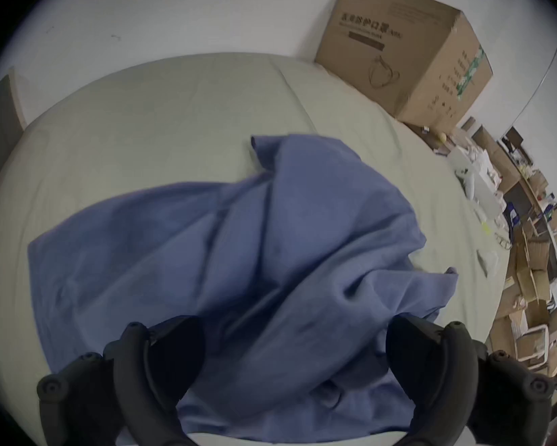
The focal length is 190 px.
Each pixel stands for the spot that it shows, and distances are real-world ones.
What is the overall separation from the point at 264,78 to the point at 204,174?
0.378 metres

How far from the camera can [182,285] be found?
123 mm

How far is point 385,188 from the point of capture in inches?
6.64

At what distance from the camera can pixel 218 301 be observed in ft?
0.401

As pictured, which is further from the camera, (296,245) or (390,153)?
(390,153)

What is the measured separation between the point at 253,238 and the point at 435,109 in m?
0.824

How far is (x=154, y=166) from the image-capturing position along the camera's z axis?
0.190 m

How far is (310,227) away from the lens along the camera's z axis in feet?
0.455

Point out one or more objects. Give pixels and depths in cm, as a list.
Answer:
- blue short-sleeved shirt [250, 251]: 13.2 cm

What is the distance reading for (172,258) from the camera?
12.7cm

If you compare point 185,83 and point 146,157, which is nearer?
point 146,157

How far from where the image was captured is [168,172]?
0.189 metres

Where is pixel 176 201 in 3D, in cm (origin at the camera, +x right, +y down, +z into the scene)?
(-8.9, -1.9, 15.3)

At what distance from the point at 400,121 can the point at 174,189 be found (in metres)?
0.695

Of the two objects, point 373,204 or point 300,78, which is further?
point 300,78

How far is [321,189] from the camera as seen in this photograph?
15.2 centimetres

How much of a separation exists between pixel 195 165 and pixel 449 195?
1.642ft

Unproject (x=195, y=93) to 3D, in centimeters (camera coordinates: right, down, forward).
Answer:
(-16.5, -25.1, 30.1)
